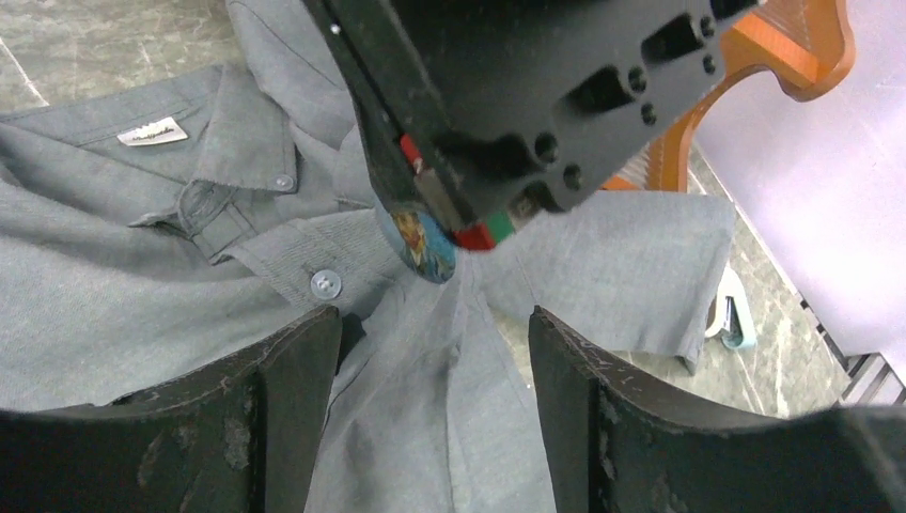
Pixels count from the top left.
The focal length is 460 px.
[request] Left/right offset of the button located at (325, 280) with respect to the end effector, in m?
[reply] 0.044 m to the left to line up with the button located at (325, 280).
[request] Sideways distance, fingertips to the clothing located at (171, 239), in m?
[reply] About 0.154 m to the left.
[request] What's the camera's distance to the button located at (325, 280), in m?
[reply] Looks like 0.182 m.
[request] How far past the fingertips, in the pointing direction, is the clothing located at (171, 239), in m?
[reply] Looks like 0.091 m.
